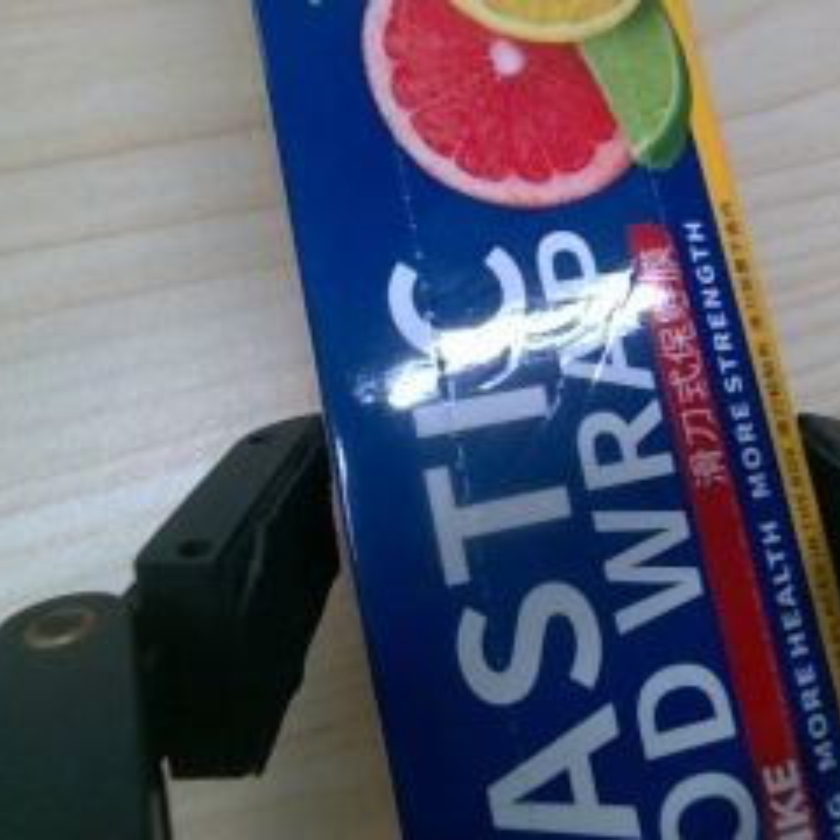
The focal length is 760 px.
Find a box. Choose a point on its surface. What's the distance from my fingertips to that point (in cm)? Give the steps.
Where the fingertips would meet: at (551, 470), depth ≈ 11.4 cm
Box: at (614, 656), depth ≈ 7.9 cm
Ahead = object depth − fingertip depth = 7.9 − 11.4 = -3.5 cm
Right of the fingertips ≈ 0.4 cm
Down from the fingertips ≈ 1.7 cm
Straight-line distance = √(ahead² + right² + down²) = √((-3.5)² + 0.4² + 1.7²) = 3.9 cm
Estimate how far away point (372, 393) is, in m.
0.068
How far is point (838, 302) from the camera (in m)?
0.148
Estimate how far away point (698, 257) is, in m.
0.088
